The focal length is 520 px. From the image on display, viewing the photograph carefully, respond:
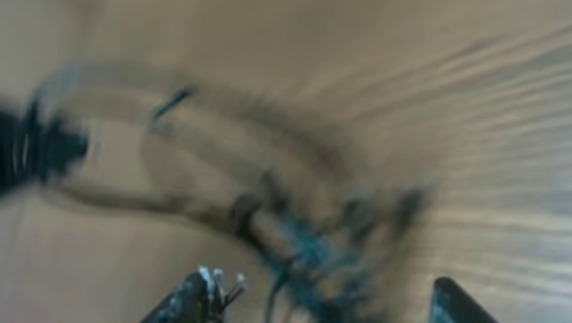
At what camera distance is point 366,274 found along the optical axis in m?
0.37

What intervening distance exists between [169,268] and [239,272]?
0.381 ft

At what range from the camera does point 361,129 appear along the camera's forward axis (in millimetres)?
412

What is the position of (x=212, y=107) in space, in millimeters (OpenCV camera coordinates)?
(-82, -62, 591)

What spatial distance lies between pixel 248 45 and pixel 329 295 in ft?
0.99

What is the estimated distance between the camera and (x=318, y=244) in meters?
0.41

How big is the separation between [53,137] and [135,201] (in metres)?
0.40

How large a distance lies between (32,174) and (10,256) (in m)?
0.76

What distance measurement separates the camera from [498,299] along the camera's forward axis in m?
0.30

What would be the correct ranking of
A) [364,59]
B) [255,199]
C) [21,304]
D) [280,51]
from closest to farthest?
[364,59] → [255,199] → [280,51] → [21,304]

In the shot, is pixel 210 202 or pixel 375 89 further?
pixel 210 202

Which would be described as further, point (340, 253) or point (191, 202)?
point (191, 202)

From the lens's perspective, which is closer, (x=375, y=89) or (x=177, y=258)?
(x=375, y=89)

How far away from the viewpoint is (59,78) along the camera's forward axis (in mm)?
1002

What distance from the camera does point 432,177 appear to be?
0.35m

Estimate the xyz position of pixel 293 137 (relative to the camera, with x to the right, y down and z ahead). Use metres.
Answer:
(0.008, -0.022, 0.472)

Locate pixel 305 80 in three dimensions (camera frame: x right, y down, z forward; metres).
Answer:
(0.020, -0.077, 0.481)

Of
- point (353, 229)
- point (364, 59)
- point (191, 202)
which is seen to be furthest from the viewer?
point (191, 202)

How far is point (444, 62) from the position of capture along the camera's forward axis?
368 millimetres

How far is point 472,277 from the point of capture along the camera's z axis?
312 mm

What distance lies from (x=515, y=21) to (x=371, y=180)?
0.505 feet

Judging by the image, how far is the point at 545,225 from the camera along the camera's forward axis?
0.29 metres

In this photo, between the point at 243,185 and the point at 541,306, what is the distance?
29.5 centimetres
